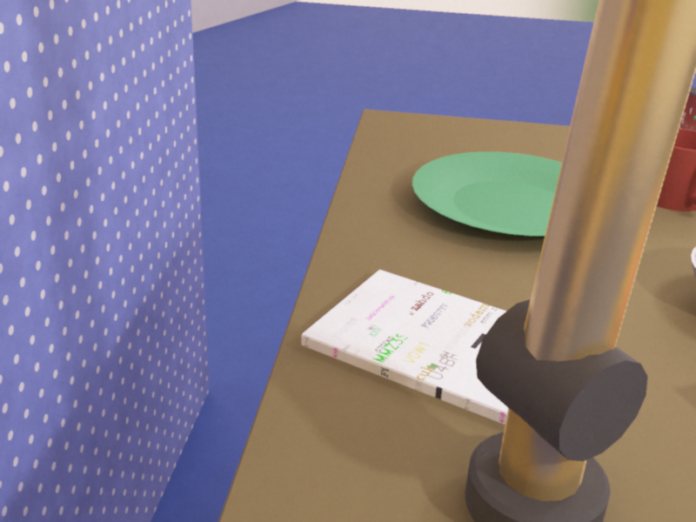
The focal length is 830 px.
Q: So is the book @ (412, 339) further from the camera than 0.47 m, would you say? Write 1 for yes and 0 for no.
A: 1
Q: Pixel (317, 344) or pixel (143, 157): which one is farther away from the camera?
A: pixel (143, 157)
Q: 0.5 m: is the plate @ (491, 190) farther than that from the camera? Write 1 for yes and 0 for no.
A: 1
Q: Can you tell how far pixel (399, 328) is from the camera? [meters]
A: Its depth is about 0.792 m.
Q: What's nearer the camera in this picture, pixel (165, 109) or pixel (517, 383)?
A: Pixel (517, 383) is in front.
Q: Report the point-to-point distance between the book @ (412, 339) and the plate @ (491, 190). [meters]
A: Looks like 0.395 m.
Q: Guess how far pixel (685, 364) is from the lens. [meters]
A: About 0.780 m from the camera.
